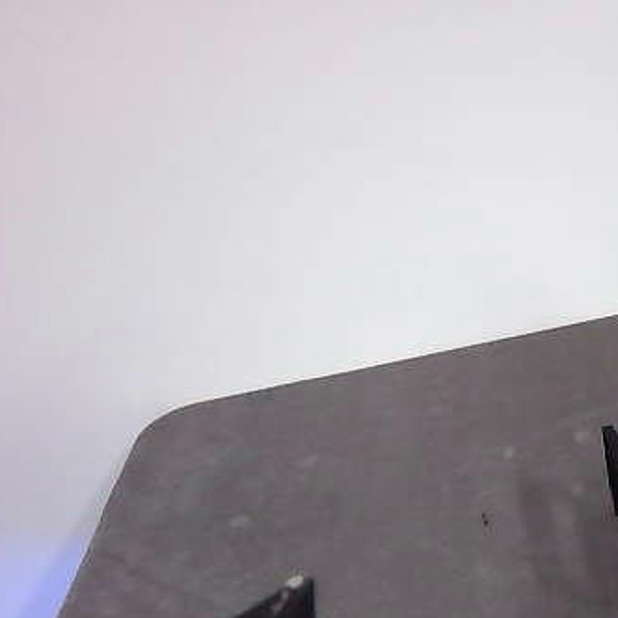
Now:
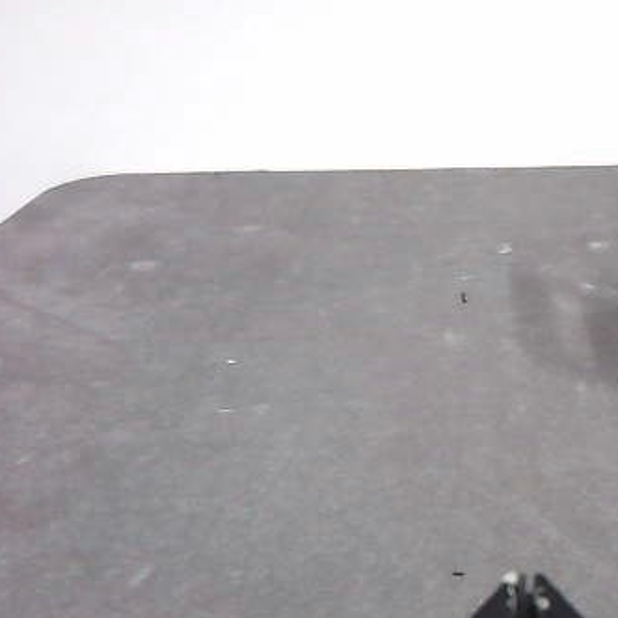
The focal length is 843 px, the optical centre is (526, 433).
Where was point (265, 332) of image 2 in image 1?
[345, 586]
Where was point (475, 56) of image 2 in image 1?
[458, 265]
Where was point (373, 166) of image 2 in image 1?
[390, 358]
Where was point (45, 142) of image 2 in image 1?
[128, 392]
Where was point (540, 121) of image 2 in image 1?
[520, 300]
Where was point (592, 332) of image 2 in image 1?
[585, 545]
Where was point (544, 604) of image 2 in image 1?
on the gripper
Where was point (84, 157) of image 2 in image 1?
[161, 397]
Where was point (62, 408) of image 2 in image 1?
out of view
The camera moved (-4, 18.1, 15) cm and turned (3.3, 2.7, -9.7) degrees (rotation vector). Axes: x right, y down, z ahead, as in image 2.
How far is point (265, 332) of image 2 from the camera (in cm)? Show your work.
In image 1: (345, 586)
Lens distortion: small
With the camera's turn undone = (345, 586) rotated by (-3.3, -2.7, 9.7) degrees = (273, 602)
Disparity in y = 602 − 332 = 270 px
Pixels from centre = 602 − 433 = 169 px
Depth = (focal length × move down − pixels from centre × move ahead) / disparity = (843 × 18.1 − 169 × 15) / 270 = (15258.3 − 2535) / 270 = 12723.3 / 270 = 47.1 cm
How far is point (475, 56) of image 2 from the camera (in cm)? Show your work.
In image 1: (458, 265)
Lens distortion: small
With the camera's turn undone = (458, 265) rotated by (-3.3, -2.7, 9.7) degrees = (444, 302)
Disparity in y = 302 − 56 = 246 px
Pixels from centre = 302 − 433 = -131 px
Depth = (focal length × move down − pixels from centre × move ahead) / disparity = (843 × 18.1 − (-131) × 15) / 246 = (15258.3 − (-1965)) / 246 = 17223.3 / 246 = 70.0 cm
